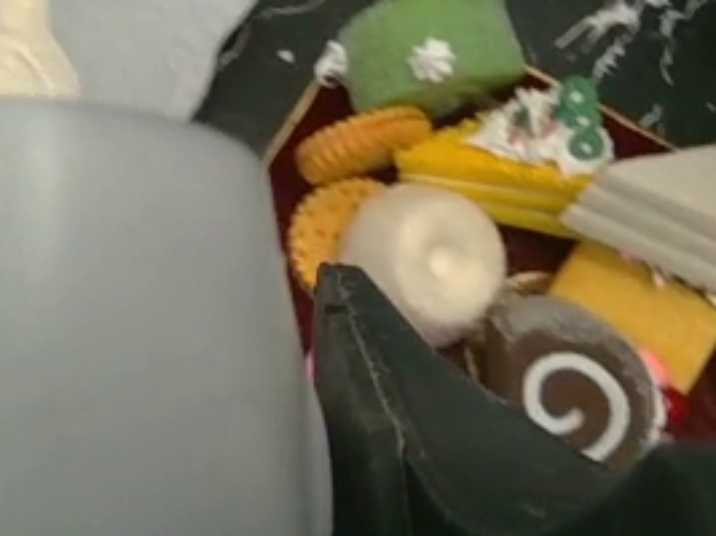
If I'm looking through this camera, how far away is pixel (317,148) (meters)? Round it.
0.41
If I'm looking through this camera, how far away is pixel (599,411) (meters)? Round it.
0.37
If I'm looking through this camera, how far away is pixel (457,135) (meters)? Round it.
0.41
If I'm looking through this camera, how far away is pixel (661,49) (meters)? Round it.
0.46
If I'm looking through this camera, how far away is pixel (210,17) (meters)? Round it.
0.43
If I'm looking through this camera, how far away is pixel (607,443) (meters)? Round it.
0.37
